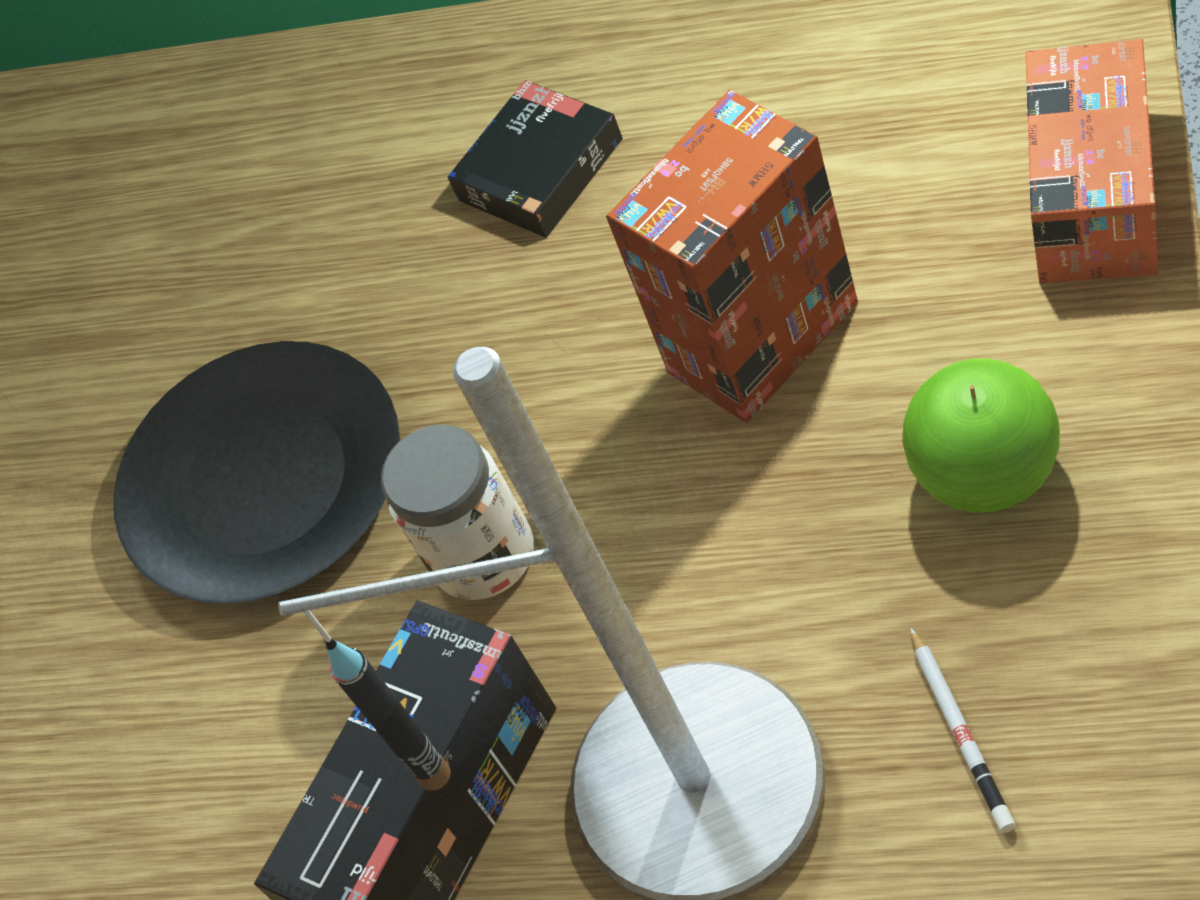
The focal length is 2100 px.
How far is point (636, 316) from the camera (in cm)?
128.6
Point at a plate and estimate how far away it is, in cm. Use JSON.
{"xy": [255, 472], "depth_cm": 129.0}
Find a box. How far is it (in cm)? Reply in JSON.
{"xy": [736, 253], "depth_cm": 112.2}
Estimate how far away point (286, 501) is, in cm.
127.3
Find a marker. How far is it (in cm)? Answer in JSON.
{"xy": [387, 715], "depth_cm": 93.4}
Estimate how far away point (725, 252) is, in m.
1.114
